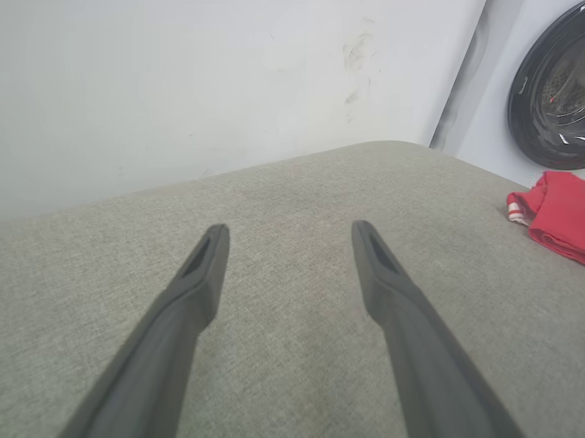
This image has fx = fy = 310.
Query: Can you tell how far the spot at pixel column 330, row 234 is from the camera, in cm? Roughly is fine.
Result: 24 cm
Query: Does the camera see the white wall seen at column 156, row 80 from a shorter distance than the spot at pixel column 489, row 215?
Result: No
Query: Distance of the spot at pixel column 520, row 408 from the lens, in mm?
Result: 145 mm
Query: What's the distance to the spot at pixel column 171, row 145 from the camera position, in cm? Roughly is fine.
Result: 46 cm
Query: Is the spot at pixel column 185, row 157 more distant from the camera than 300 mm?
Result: Yes
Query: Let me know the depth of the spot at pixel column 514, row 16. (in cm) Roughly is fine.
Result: 77 cm
